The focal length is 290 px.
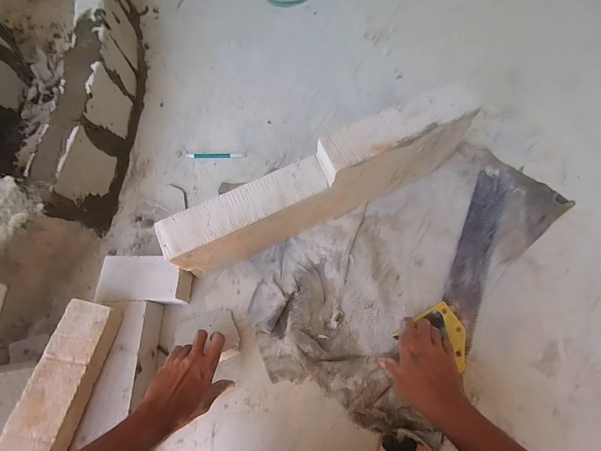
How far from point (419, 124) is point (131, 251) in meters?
0.639

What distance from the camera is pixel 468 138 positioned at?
740 mm

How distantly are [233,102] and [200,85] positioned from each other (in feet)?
0.397

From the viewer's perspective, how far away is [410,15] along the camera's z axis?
940 millimetres

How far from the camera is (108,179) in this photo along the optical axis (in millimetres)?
668

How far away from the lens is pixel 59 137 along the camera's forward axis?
0.566 meters

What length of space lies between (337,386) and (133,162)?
699mm

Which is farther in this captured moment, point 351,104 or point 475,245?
point 351,104

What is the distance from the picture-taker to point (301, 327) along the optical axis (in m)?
0.564

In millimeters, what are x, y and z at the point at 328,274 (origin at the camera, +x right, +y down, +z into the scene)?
(58, 102, 599)

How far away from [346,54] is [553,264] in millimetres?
737

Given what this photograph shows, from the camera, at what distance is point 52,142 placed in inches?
22.20

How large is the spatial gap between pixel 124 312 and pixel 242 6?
96.2 cm

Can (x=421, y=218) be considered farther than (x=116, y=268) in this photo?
Yes

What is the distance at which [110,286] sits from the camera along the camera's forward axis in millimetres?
541

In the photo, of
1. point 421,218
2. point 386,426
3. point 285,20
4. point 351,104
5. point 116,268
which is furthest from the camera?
point 285,20

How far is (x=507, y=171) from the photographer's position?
67.7 cm

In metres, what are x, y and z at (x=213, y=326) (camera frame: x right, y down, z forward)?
(-0.172, 0.199, 0.567)

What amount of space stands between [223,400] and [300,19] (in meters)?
1.101

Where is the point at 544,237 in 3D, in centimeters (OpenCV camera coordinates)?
(52.1, 2.6, 61.7)

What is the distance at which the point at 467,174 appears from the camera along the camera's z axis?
673mm

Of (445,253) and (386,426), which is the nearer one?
(386,426)

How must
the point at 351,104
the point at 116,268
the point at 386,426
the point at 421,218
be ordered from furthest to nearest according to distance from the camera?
the point at 351,104 > the point at 421,218 > the point at 116,268 > the point at 386,426
